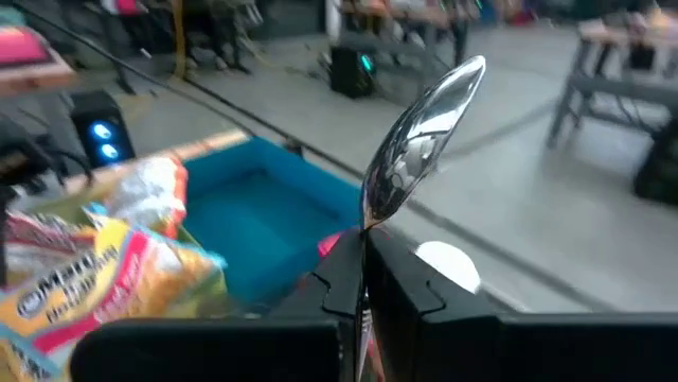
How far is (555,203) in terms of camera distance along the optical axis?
203.8cm

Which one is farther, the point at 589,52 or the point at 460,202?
the point at 589,52

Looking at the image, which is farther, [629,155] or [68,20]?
[68,20]

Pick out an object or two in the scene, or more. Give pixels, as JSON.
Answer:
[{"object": "mirror-polished silver metal spoon", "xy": [424, 132]}]

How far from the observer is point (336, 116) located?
3.085m

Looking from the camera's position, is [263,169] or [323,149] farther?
[323,149]

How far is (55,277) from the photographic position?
25.7cm

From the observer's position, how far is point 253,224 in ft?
1.538

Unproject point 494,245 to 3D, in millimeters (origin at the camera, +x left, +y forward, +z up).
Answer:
(-786, 1716, -289)

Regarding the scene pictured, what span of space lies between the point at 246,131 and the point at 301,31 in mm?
3032

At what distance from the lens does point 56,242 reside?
1.038 ft

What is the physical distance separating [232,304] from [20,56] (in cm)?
148.3

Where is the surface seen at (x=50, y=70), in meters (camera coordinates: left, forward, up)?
(0.974, 1.149, 0.397)

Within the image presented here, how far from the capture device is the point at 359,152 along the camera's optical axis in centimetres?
251.8

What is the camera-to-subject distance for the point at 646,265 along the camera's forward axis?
162.0 centimetres

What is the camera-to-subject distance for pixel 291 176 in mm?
519

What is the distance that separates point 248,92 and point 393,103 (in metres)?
1.510

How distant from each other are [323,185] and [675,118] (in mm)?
2483
